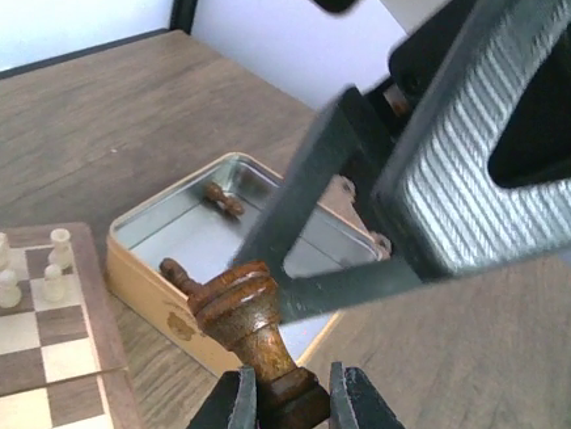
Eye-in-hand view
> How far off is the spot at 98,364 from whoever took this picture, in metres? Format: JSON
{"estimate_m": 0.348}
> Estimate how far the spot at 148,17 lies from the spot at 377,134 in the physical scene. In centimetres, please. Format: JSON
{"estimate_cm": 75.4}
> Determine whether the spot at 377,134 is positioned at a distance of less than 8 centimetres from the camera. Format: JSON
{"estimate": false}
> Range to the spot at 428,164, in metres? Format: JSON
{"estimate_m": 0.064}
